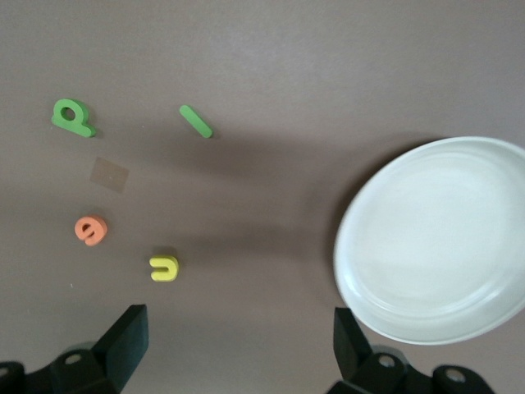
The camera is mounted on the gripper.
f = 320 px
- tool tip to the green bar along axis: 108 millimetres.
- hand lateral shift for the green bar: 48 millimetres to the left.
